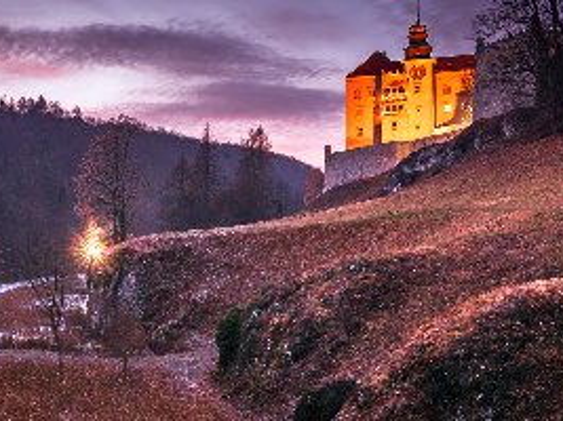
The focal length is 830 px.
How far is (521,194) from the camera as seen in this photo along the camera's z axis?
45.9 meters

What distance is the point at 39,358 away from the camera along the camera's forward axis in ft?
130

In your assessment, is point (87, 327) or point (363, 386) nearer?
point (363, 386)

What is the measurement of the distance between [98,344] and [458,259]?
20.3m

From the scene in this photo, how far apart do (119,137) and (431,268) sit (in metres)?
36.2

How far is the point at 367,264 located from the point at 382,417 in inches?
450

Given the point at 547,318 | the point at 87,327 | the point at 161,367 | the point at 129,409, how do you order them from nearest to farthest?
the point at 547,318 → the point at 129,409 → the point at 161,367 → the point at 87,327

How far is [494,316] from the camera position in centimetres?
2382

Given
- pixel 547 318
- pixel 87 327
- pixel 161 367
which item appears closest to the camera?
pixel 547 318

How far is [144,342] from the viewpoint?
41.7m

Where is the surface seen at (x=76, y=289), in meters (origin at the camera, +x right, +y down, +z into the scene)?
(-18.74, 7.30, 74.12)

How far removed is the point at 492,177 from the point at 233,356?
87.5 ft

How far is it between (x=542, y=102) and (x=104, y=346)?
133 feet

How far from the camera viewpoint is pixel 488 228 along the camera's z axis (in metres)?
35.6

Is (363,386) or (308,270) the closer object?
(363,386)

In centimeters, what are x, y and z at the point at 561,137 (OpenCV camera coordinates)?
(1805, -477, 5784)

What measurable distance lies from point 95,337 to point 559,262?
82.7ft

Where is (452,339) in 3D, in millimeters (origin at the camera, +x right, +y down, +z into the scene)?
(4567, 3542, 23600)

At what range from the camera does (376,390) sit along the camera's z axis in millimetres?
23389

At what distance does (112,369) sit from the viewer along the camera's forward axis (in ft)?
120

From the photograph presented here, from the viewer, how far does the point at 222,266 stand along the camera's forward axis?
44922 mm

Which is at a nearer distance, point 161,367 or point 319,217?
point 161,367

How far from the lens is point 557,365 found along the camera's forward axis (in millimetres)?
21334
